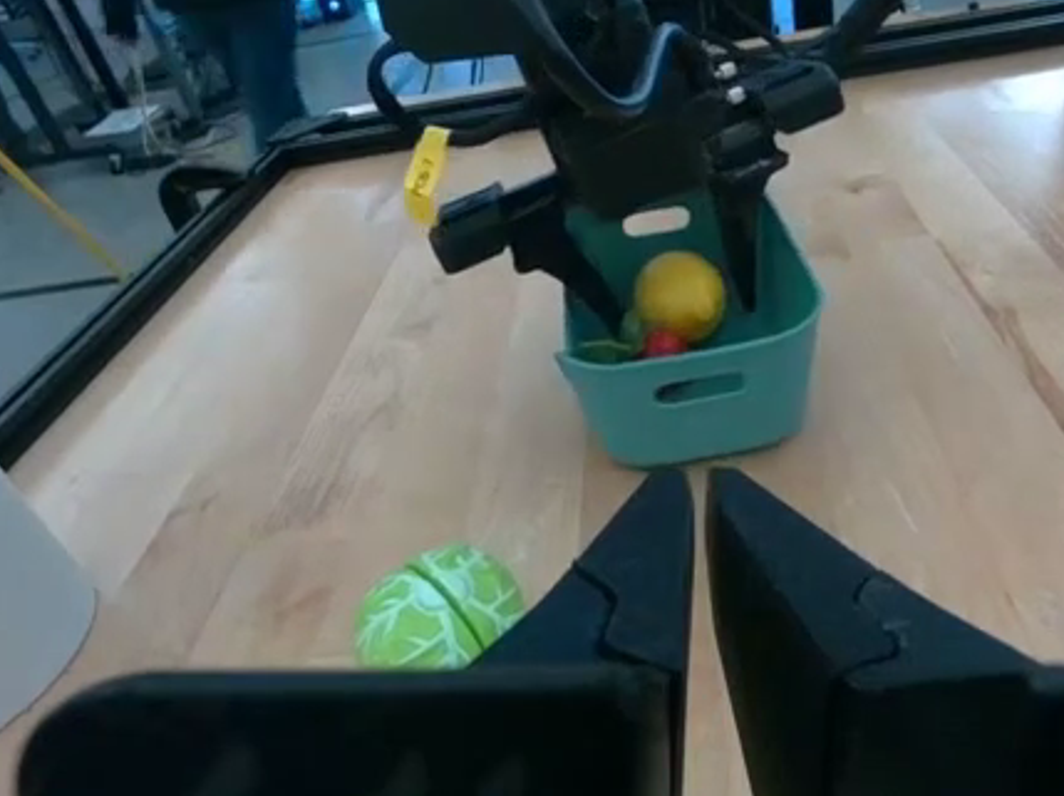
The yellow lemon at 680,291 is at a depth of fourteen inches.
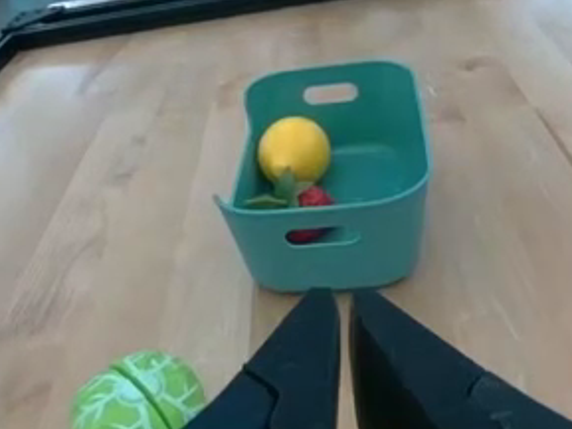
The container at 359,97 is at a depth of sixteen inches.
